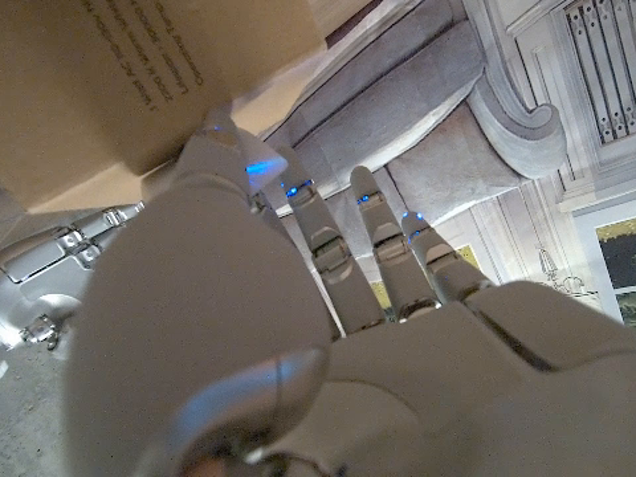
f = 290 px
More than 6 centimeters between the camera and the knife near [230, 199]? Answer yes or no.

no knife in this image

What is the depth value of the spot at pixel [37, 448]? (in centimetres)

57.4

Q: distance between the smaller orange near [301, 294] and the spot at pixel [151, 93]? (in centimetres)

not in frame

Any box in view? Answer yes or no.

yes

